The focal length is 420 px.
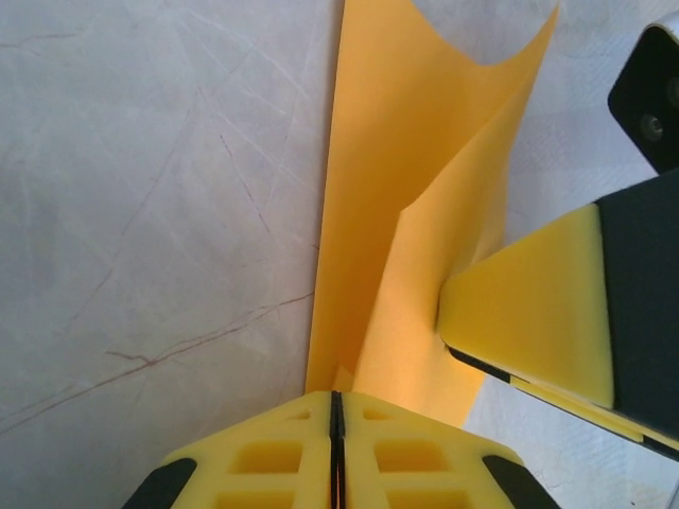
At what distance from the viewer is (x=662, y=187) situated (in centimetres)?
6.8

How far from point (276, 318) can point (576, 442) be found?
218 millimetres

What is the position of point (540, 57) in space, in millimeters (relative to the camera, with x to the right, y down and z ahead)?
(88, -84, 176)

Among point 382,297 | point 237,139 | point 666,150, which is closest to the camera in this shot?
point 237,139

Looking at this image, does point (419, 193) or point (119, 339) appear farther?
point (419, 193)

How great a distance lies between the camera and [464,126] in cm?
13.7

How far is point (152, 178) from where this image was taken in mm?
73

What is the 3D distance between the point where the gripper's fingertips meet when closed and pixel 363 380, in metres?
0.013

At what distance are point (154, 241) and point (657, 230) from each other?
0.277 feet

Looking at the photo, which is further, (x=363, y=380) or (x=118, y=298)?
(x=363, y=380)

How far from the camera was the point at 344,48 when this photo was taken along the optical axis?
101 millimetres

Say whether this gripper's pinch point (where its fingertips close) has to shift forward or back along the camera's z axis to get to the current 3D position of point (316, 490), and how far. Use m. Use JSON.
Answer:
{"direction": "back", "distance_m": 0.038}

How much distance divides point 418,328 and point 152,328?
0.068 m

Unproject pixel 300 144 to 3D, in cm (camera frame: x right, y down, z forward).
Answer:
(-0.7, -2.5, 9.4)

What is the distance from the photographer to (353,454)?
0.063 meters

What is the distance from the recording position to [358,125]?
0.106m

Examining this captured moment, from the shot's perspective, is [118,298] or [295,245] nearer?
[118,298]

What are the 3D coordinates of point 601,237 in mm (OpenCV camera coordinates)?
(46, -3, 71)

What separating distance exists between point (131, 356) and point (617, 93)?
0.518 feet

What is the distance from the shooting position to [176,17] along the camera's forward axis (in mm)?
75

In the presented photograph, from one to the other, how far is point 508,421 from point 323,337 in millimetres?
112

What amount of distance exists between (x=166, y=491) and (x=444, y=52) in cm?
13.4

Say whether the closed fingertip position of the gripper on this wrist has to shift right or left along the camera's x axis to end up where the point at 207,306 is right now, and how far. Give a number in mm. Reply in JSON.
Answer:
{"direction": "left", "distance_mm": 25}

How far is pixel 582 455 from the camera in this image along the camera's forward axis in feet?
0.769

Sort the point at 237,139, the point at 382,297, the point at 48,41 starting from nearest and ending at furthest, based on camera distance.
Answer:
the point at 48,41 → the point at 237,139 → the point at 382,297

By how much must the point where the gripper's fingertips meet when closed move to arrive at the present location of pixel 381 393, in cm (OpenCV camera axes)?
(1.2, 0.1, 1.5)

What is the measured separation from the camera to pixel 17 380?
0.061m
